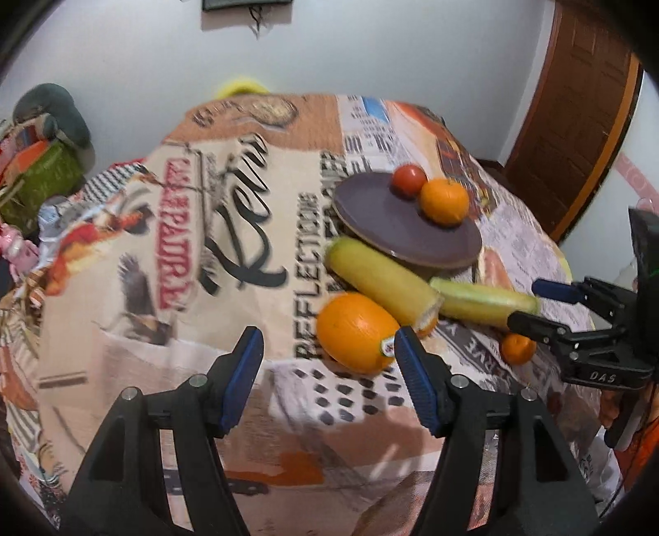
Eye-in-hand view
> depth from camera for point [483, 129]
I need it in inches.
58.9
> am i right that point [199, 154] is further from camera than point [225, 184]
yep
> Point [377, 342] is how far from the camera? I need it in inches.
5.8
